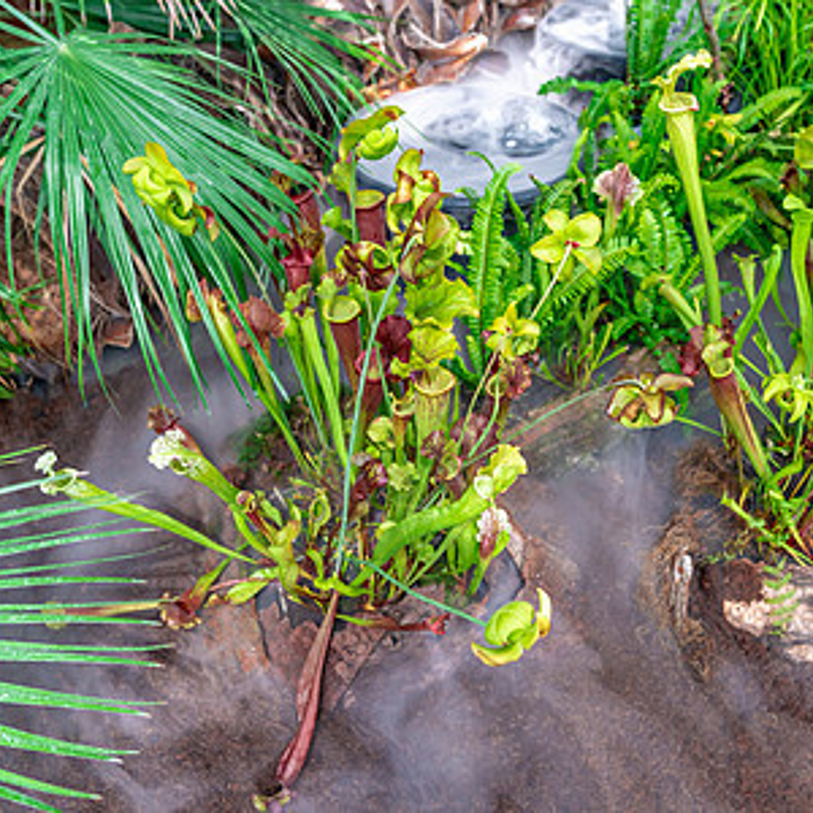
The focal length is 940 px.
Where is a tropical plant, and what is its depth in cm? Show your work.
Position in the image: (359, 407)
Edges: (294, 776), (348, 126)
Size in the image = sqrt((348 - 294)**2 + (776 - 126)**2) = 652 px
True size ~ 53.0 cm
Depth = focal length * true size / size in the image = 940 * 53.0 / 652 = 76.4 cm
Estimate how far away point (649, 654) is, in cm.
83.8
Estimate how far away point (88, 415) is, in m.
1.05
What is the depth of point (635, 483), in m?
0.94
